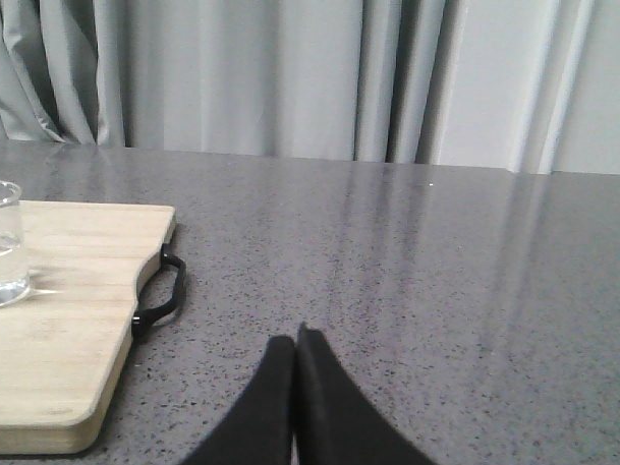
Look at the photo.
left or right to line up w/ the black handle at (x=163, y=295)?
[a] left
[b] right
a
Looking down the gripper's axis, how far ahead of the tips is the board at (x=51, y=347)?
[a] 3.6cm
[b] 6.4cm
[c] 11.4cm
c
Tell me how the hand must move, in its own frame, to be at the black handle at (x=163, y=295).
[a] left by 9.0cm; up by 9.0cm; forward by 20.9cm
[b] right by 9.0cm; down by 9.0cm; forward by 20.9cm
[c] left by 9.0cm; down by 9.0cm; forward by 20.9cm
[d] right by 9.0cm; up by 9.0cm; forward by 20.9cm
c
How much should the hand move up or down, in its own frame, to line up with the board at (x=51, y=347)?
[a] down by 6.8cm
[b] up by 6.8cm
a
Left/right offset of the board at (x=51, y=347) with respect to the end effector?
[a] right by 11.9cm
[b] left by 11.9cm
b
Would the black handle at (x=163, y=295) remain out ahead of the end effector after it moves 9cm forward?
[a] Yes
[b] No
a
